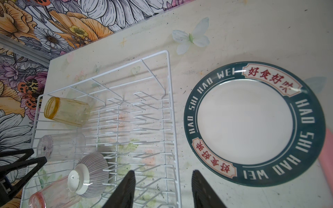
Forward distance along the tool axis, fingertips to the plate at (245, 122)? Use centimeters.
12.5 cm
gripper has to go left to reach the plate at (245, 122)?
No
